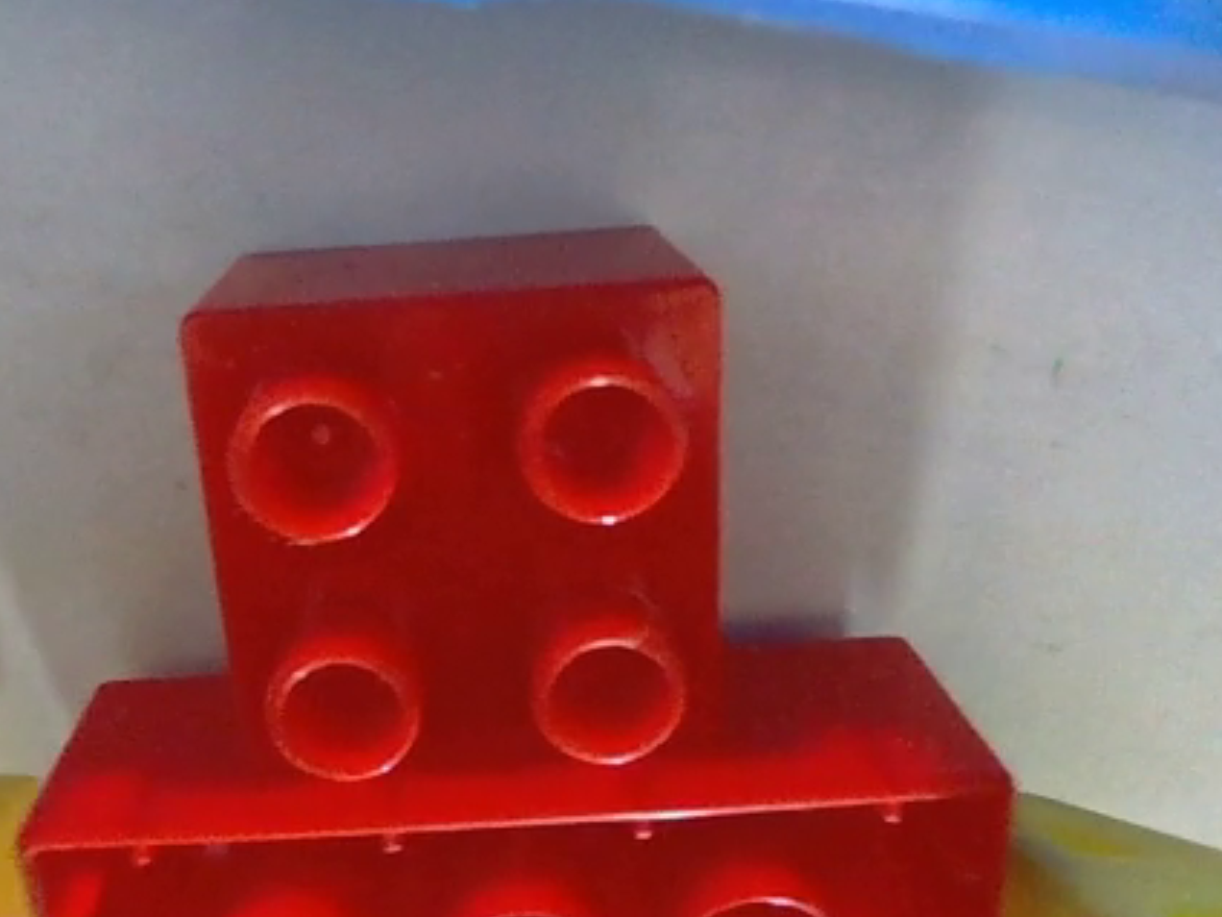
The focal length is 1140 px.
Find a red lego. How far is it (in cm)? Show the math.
Position in the image: (459, 436)
Endpoints: (210, 525), (715, 489)
Span in the image = sqrt((715 - 210)**2 + (525 - 489)**2) = 506 px
True span ~ 3.1 cm
Distance = focal length * true span / span in the image = 1140 * 3.1 / 506 = 7.0 cm
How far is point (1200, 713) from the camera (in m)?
0.10
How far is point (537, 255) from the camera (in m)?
0.07
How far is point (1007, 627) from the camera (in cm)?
9.3
